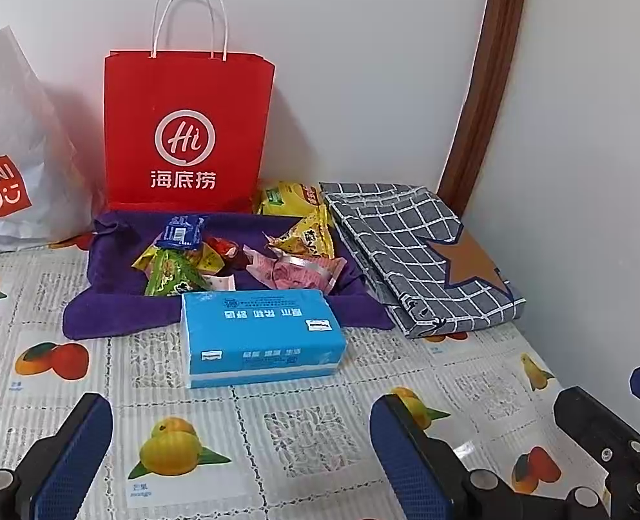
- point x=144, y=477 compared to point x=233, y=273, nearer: Point x=144, y=477
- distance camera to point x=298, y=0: 54.5 cm
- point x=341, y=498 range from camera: 29.4 cm
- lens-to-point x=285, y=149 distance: 69.7 cm
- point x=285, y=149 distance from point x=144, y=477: 58.0 cm
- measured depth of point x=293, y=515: 27.0 cm
